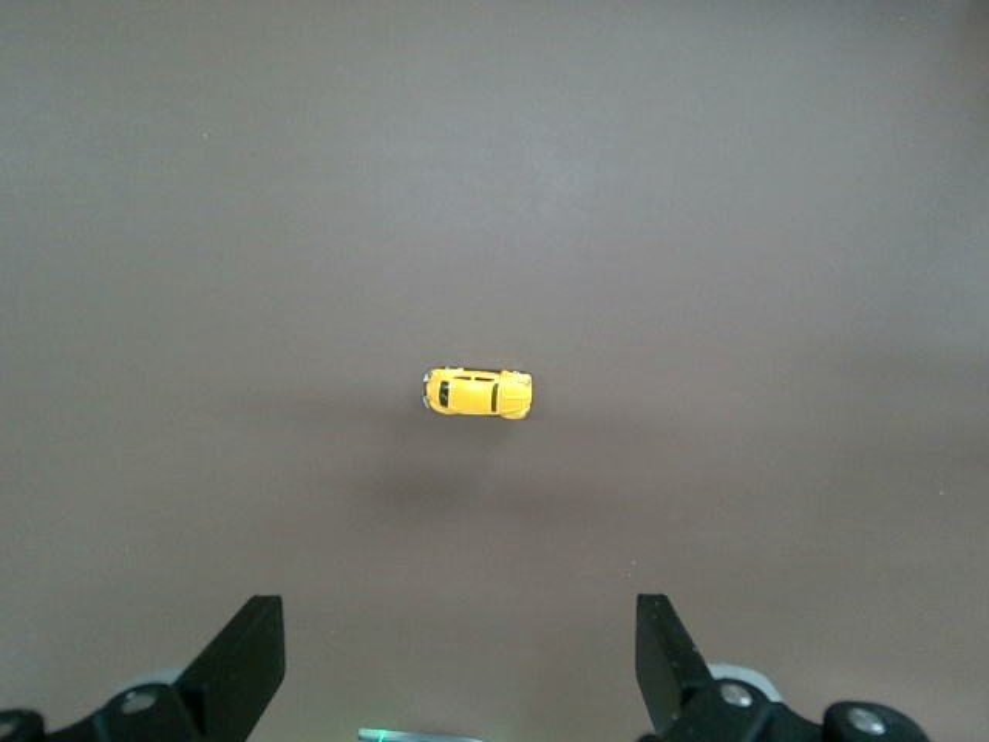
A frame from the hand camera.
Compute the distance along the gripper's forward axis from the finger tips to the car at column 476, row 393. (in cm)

42.5

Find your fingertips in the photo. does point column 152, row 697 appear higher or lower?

lower

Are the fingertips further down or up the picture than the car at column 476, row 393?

down

